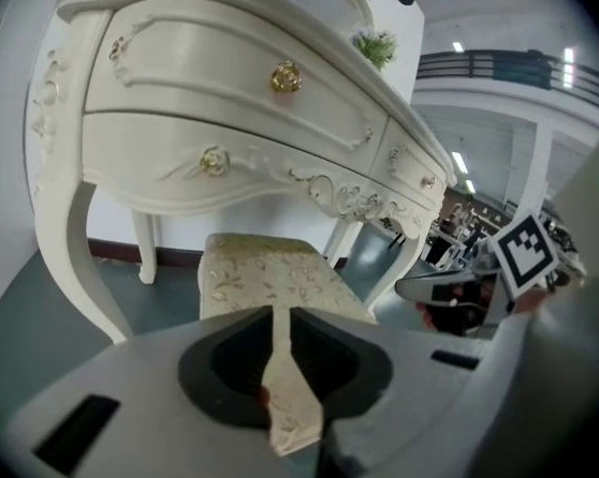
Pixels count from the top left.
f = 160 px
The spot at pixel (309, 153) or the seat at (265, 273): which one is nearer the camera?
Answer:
spot at pixel (309, 153)
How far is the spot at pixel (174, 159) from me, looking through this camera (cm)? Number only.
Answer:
11.0
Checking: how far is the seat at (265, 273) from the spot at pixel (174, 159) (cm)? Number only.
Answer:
19.1
